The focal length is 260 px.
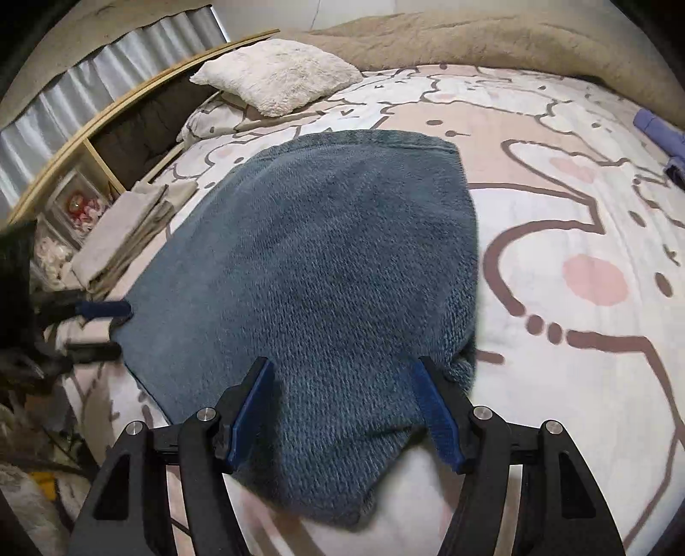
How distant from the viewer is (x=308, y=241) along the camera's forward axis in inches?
6.06

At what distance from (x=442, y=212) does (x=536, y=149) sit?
8.88 inches

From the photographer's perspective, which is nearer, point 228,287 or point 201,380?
point 201,380

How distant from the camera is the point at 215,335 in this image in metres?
0.15

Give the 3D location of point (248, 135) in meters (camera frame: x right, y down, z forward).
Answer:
(-0.231, -0.379, 0.523)

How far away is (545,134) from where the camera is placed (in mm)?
231

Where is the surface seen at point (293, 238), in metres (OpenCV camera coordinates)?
(-0.032, -0.034, 0.160)

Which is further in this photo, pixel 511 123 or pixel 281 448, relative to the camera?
pixel 511 123

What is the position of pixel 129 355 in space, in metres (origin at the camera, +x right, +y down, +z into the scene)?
(-0.179, 0.052, 0.160)

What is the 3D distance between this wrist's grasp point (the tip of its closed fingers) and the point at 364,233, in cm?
7.2

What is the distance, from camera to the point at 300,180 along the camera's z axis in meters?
0.18

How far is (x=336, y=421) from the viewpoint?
0.10m

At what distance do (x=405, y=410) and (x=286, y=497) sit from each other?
0.229ft

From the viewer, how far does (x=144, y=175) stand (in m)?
0.58

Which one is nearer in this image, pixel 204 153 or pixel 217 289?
pixel 217 289

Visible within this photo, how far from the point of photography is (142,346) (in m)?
0.16

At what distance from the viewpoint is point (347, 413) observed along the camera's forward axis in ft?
0.35

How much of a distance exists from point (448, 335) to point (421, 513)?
0.288 feet

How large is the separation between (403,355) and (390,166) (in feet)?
0.43

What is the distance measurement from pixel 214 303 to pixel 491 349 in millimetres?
171

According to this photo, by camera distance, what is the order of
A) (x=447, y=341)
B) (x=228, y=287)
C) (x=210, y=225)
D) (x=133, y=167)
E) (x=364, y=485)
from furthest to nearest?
(x=133, y=167) > (x=210, y=225) > (x=228, y=287) > (x=447, y=341) > (x=364, y=485)

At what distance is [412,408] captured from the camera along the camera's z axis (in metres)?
0.10

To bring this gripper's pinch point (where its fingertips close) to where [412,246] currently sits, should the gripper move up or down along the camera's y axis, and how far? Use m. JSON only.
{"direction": "up", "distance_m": 0.061}

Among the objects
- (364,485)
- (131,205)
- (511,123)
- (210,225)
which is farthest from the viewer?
(131,205)

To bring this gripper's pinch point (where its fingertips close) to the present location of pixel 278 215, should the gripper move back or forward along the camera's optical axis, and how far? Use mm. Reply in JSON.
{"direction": "forward", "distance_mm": 46}

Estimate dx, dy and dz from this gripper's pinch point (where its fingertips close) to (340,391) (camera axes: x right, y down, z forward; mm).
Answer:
(-3, 7, -17)

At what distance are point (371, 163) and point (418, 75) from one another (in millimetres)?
648
